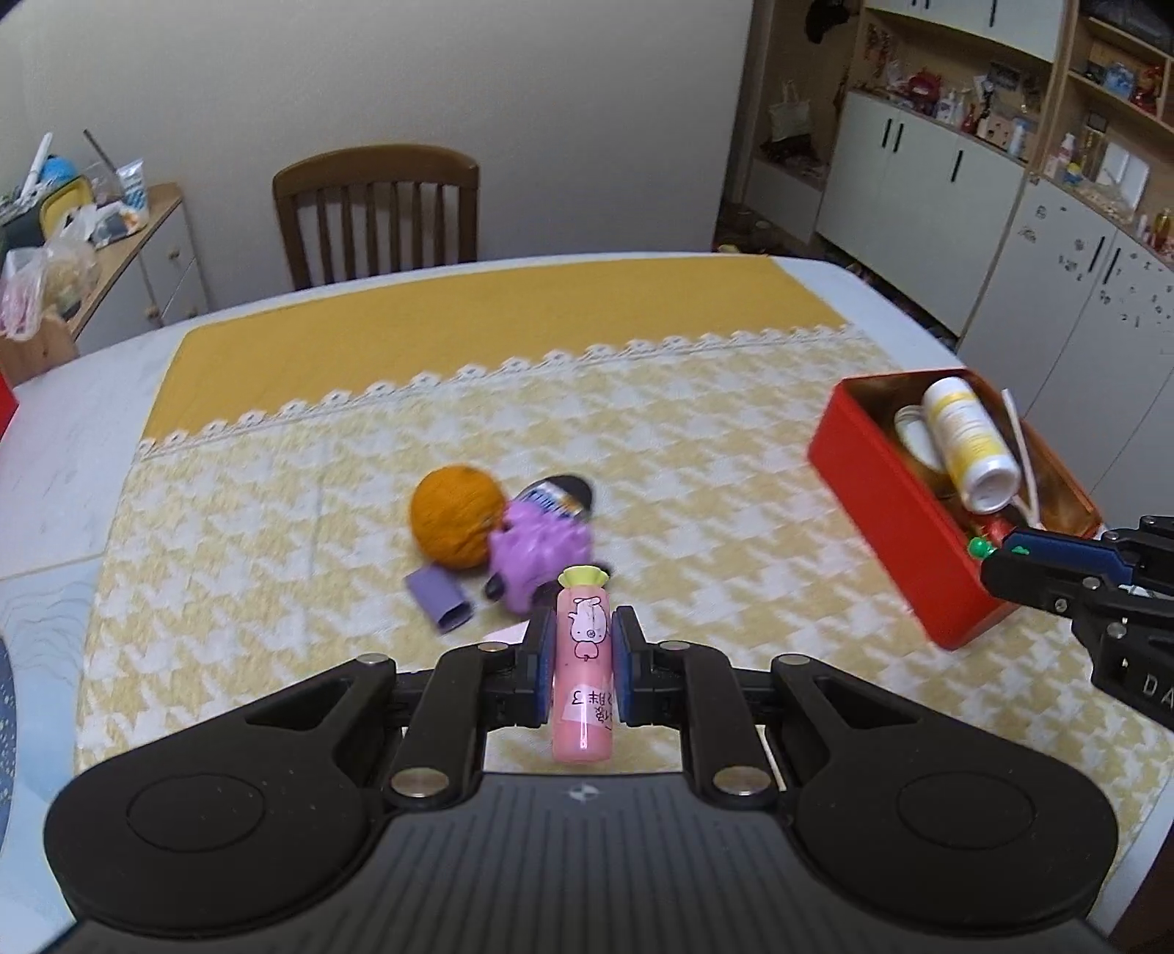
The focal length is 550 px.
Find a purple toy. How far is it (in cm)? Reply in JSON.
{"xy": [536, 544], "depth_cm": 25.2}
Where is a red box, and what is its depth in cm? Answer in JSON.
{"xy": [915, 534], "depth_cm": 28.0}
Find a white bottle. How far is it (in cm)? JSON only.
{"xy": [980, 465], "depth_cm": 27.8}
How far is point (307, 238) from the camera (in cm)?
98.2
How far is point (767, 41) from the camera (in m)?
2.078
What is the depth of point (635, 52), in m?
0.926
